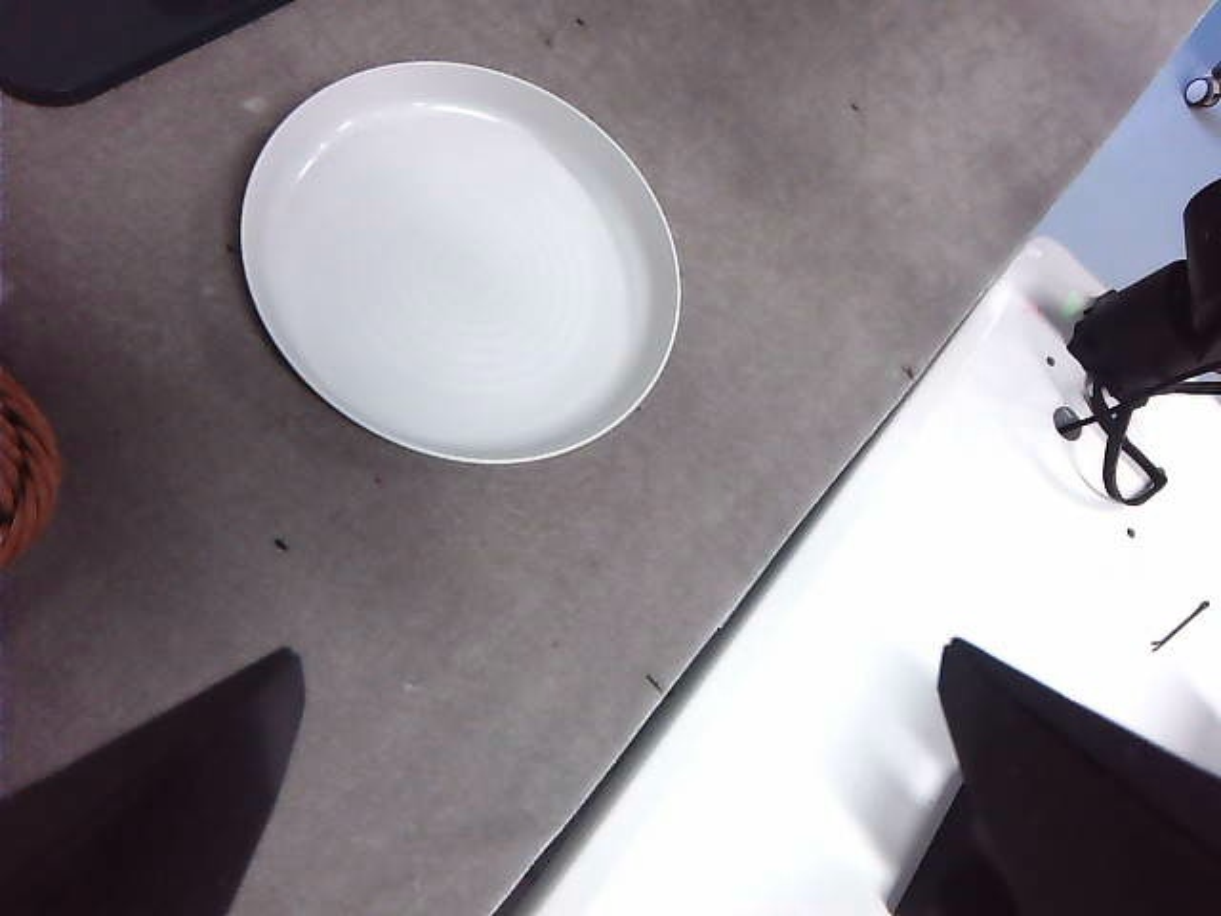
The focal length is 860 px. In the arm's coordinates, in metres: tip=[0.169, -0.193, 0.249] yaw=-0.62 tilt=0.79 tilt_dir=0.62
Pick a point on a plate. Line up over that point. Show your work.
Plate: at (460, 256)
Going straight down, the gripper lands at: (441, 752)
Error right in the image ≈ -0.009 m (as if seen from straight overhead; perspective puts the point's pixel right of the landing spot)
Error up in the image ≈ 0.206 m
Image right, in the arm's axes = (cos(yaw), sin(yaw)) = (cos(-0.62), sin(-0.62)) = (0.814, -0.581)
Image up, in the arm's axes = (-sin(yaw), cos(yaw)) = (0.581, 0.814)
Move = error right × image right + error up × image up = -0.009 × (0.814, -0.581) + 0.206 × (0.581, 0.814) = (0.112, 0.173) m
Goal = tip + move = (0.169, -0.193) + (0.112, 0.173) = (0.281, -0.020) m
Distance to move = √(0.112² + 0.173²) = 0.206 m
Lined up to begin with (within 0.02 m)? 0.206 ≥ 0.02, so no
